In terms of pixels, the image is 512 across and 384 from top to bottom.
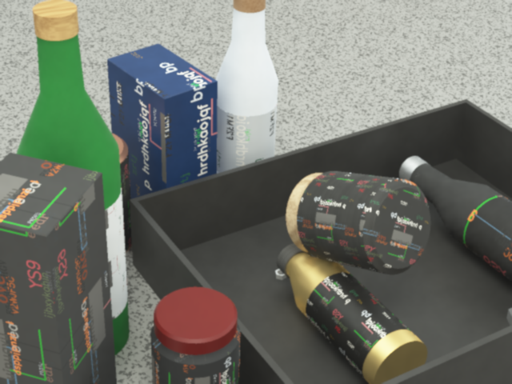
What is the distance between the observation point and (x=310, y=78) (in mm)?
1231

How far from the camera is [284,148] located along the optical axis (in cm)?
109.0

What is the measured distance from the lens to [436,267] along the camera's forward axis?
0.915 metres

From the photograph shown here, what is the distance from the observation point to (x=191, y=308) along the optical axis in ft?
2.268

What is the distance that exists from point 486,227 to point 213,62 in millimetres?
505

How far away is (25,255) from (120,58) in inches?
13.58

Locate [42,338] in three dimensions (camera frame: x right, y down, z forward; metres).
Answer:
(-0.142, 0.097, 0.638)

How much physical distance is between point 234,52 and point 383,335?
30.7 centimetres

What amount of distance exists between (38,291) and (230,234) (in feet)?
1.161

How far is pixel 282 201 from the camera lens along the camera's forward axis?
964 millimetres

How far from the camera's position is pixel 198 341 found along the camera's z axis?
2.181ft

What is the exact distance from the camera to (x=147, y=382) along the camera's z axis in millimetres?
784

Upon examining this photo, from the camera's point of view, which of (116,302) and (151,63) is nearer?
(116,302)

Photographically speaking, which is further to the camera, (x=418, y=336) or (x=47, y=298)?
(x=418, y=336)

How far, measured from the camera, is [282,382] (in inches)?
27.11

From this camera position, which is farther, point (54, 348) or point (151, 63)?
point (151, 63)

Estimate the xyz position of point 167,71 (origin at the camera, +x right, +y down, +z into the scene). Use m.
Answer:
(-0.081, -0.111, 0.882)
